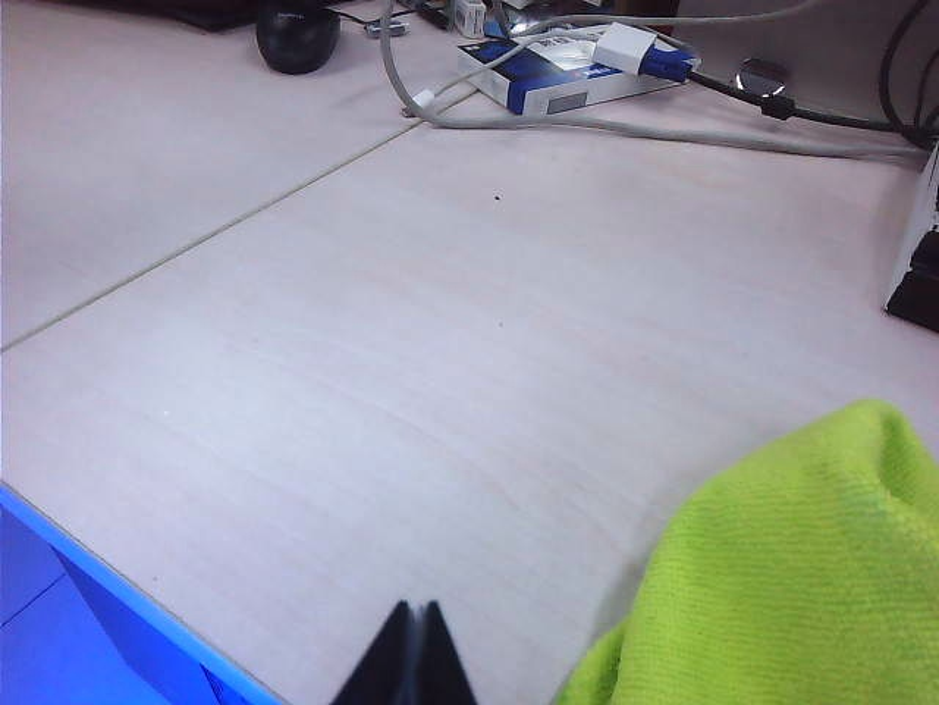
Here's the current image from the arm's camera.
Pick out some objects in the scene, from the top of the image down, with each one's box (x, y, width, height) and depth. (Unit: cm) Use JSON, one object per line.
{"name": "black computer mouse", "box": [257, 0, 83, 75], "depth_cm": 51.5}
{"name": "black cable", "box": [879, 0, 53, 148], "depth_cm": 50.7}
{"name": "blue and white box", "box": [459, 35, 217, 81], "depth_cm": 51.2}
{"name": "black cable", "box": [688, 70, 211, 62], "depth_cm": 51.7}
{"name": "lime green cloth", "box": [558, 401, 381, 304], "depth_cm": 16.5}

